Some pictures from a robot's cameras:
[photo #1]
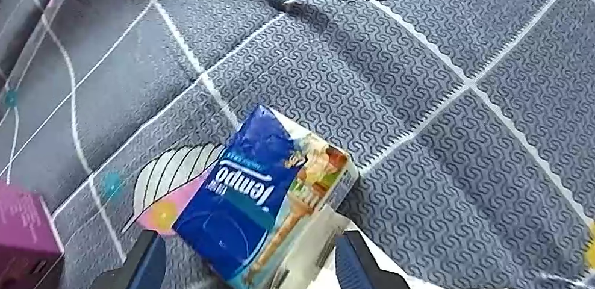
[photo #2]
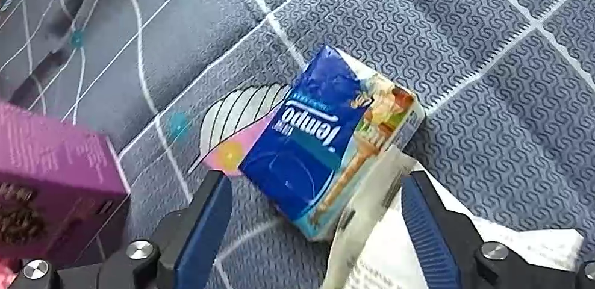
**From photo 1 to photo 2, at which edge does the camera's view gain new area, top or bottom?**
bottom

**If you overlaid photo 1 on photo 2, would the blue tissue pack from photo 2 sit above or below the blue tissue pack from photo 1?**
above

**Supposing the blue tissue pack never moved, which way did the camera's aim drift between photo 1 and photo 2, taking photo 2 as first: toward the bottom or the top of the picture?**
the top

